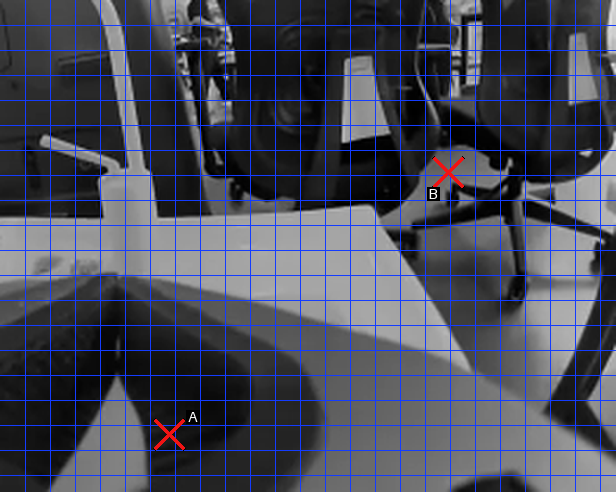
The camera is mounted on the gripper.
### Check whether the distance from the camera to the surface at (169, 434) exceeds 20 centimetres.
No.

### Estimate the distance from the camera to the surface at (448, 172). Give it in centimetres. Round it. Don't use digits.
One hundred seventy-five centimetres.

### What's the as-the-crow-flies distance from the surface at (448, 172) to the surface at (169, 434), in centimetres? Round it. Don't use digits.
One hundred eighty-three centimetres.

